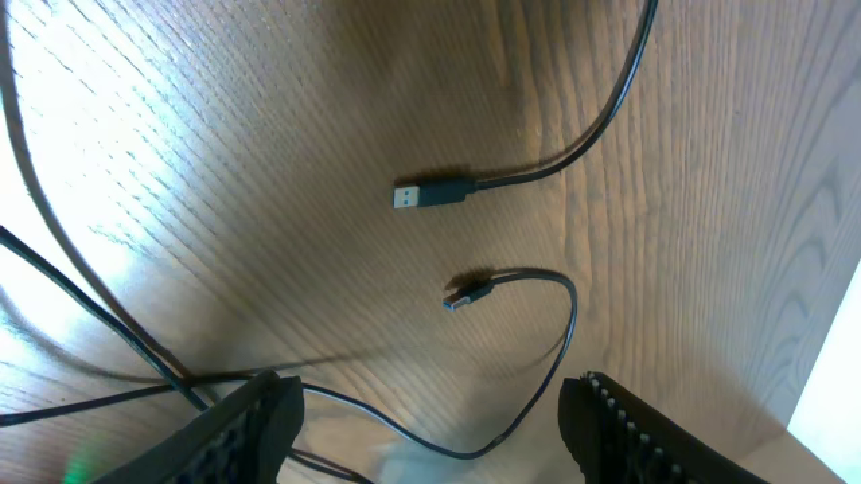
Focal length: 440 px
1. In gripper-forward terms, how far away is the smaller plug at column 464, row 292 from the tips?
about 17.3 cm
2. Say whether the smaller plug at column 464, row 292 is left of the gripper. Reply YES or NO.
NO
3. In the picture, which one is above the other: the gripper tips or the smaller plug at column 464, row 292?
the smaller plug at column 464, row 292
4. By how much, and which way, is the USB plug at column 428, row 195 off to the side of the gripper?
0.2 cm left
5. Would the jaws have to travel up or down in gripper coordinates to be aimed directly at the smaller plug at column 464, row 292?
down
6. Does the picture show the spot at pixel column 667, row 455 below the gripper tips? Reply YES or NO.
YES
